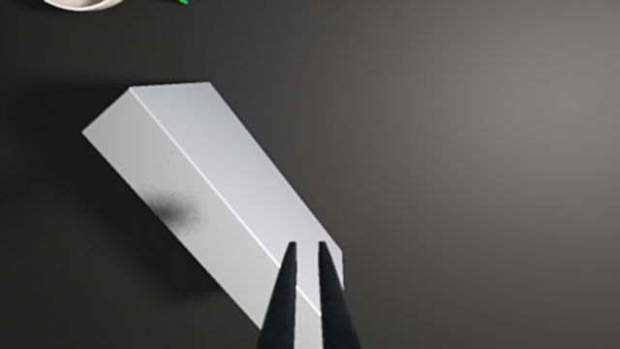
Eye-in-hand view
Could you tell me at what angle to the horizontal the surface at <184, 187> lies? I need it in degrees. 0
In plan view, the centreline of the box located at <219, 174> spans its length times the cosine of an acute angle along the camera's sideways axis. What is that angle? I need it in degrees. 53
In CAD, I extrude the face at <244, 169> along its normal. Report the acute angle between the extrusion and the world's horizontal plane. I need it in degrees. 0
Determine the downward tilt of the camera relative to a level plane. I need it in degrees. 72
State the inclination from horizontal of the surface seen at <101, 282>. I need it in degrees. 0
